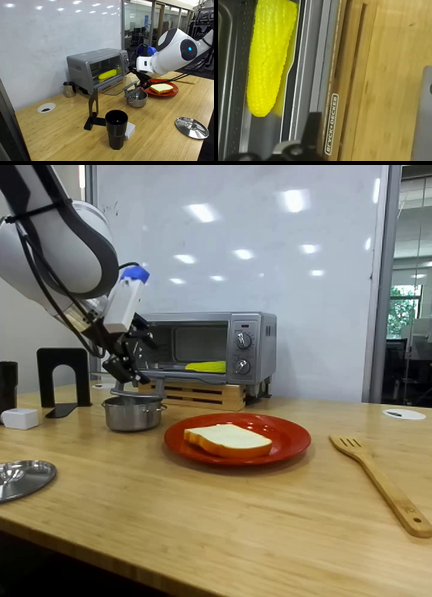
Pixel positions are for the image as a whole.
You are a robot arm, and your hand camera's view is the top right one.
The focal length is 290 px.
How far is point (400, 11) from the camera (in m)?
0.32
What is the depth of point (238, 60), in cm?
46.8
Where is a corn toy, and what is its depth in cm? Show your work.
Pixel: (269, 58)
Edge pixels: (249, 53), (286, 58)
Apparent size = sqrt((286 - 249)**2 + (58 - 53)**2) = 37 px
Real size ~ 4.7 cm
Distance from the camera = focal length * real size / apparent size = 290 * 4.7 / 37 = 36.8 cm
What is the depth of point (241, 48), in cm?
45.9
